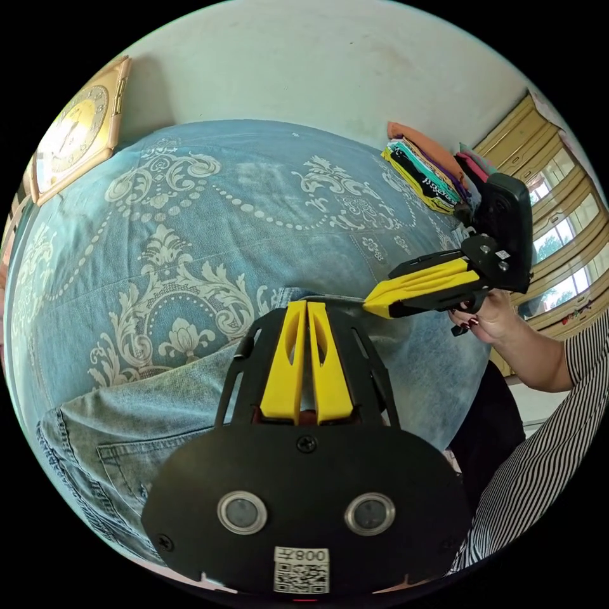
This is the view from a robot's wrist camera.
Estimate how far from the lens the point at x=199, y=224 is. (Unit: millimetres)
249 mm

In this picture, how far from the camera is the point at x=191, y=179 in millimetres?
268 mm

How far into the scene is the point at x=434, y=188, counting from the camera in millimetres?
606 mm

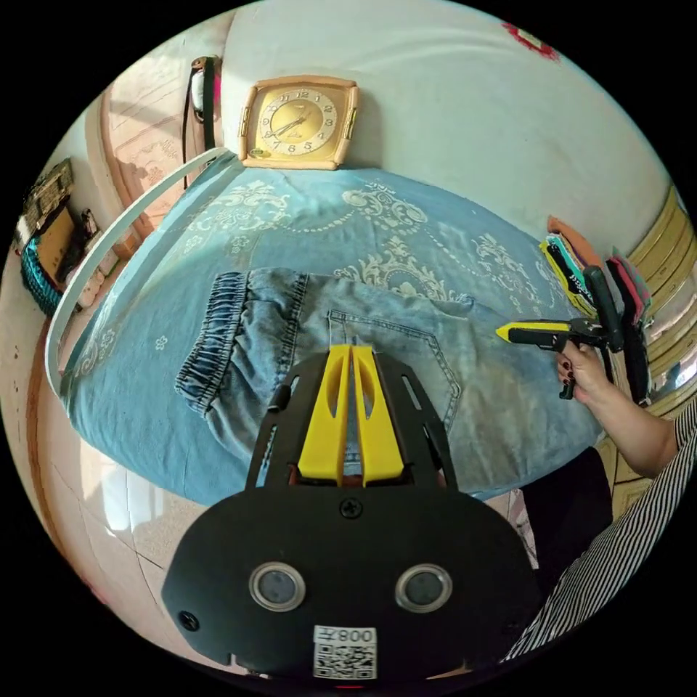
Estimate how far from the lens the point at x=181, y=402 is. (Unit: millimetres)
253 mm

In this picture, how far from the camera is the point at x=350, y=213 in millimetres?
516 mm

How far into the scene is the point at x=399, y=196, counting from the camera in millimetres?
618 mm

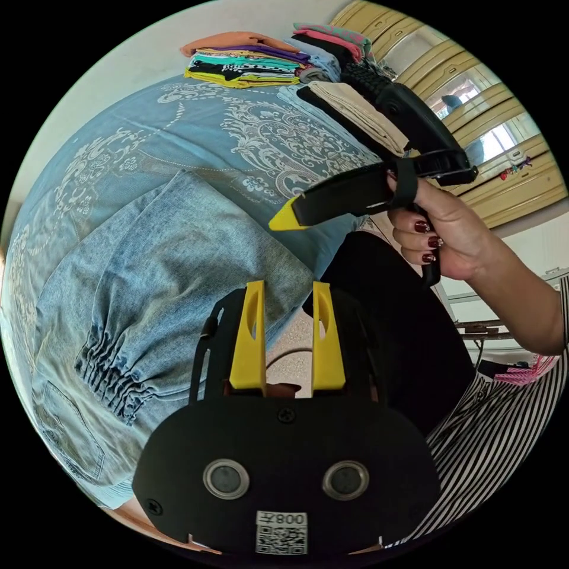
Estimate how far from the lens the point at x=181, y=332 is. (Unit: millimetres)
173 mm

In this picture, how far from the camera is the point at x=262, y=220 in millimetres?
256 mm

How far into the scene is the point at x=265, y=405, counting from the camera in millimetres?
50 mm

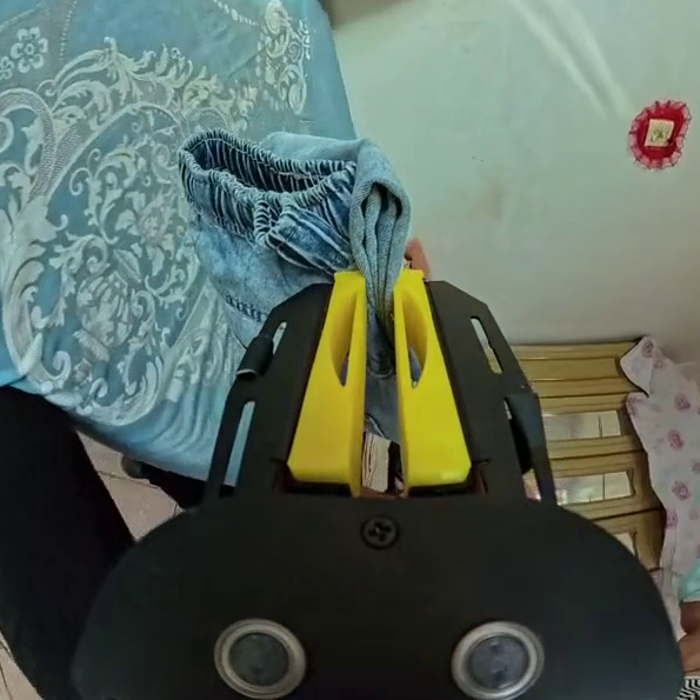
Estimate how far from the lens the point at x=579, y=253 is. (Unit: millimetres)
1459 mm

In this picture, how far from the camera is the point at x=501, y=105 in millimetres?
908 mm

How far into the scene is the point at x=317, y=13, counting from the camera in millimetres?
631 mm

